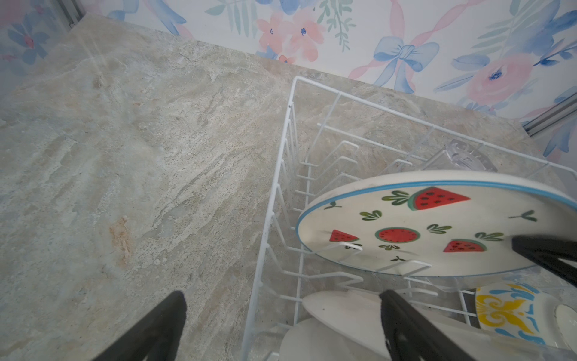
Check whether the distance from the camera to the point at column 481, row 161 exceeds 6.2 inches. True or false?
true
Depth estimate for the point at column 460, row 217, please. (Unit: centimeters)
14.1 centimeters
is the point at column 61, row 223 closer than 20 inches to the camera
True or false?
true
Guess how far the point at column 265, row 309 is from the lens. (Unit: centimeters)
23.3 centimeters
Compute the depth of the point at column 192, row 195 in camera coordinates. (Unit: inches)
10.7 inches
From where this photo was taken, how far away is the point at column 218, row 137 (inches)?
12.9 inches
